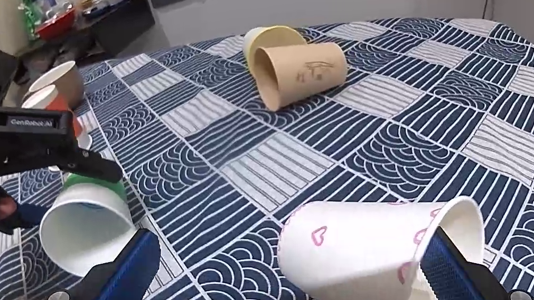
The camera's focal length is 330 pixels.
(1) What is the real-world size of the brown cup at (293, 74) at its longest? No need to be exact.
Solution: 0.10 metres
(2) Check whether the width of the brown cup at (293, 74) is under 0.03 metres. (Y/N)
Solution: N
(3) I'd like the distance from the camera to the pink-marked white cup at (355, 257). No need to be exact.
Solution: 0.11 metres
